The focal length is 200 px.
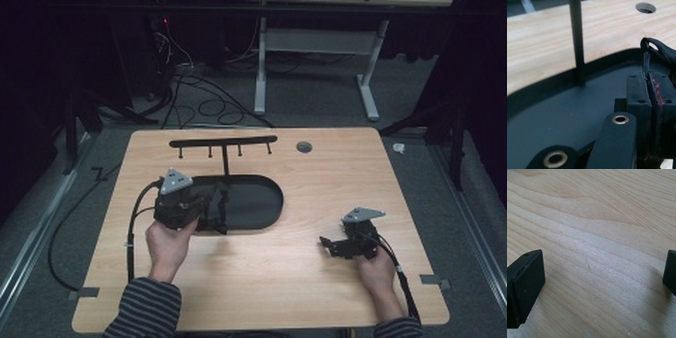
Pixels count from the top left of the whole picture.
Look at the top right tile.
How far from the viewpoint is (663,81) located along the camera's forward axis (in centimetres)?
9.7

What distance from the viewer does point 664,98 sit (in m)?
0.08

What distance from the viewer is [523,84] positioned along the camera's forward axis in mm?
319

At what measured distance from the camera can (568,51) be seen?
362 millimetres

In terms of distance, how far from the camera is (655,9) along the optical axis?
0.45 m

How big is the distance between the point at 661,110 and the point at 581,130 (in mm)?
199

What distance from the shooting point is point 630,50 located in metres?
0.32

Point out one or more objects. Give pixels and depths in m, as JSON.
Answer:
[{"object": "shallow black oval tray", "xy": [546, 118], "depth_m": 0.278}]

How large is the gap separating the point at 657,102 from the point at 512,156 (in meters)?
0.22

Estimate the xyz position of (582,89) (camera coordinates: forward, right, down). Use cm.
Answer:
(30.5, -1.2, 0.8)

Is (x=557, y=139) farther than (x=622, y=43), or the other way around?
(x=622, y=43)

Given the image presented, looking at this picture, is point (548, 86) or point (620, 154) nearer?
point (620, 154)

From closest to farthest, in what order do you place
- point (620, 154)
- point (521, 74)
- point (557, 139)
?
1. point (620, 154)
2. point (557, 139)
3. point (521, 74)

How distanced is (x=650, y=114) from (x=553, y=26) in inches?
14.42

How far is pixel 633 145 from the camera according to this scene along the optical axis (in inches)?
2.32

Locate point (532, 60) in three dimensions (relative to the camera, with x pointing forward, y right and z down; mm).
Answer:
(350, -95, -40)

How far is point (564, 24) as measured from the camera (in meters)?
0.41

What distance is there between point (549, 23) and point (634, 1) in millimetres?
212
